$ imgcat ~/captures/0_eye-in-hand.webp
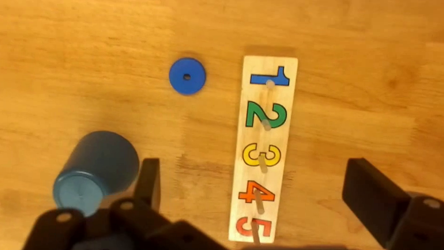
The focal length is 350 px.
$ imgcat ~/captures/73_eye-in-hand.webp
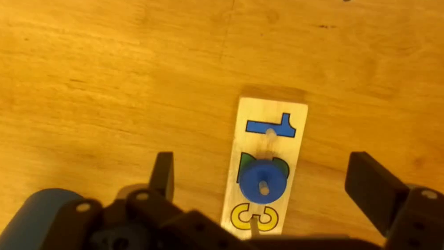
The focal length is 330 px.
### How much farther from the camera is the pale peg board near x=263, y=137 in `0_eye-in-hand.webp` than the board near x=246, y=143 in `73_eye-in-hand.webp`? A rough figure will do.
11 centimeters

